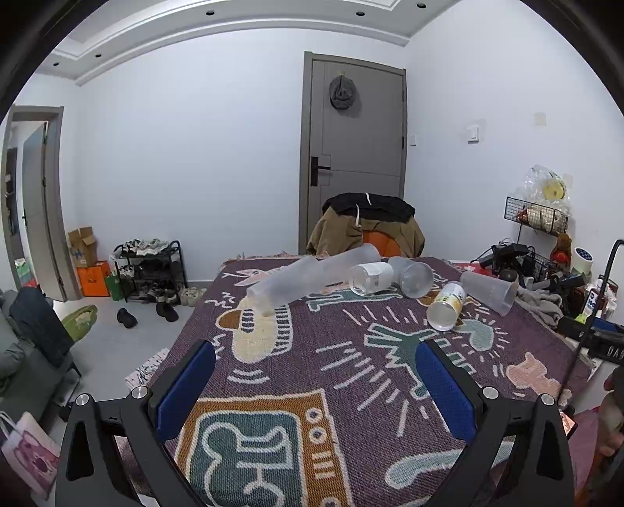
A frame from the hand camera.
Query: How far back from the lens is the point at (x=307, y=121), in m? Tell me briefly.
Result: 1.56 m, roughly.
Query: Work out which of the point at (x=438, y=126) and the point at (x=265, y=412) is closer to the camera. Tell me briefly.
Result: That's the point at (x=265, y=412).
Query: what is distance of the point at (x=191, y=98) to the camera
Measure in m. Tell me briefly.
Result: Its depth is about 1.34 m.
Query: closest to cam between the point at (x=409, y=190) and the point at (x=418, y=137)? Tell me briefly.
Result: Closer: the point at (x=418, y=137)
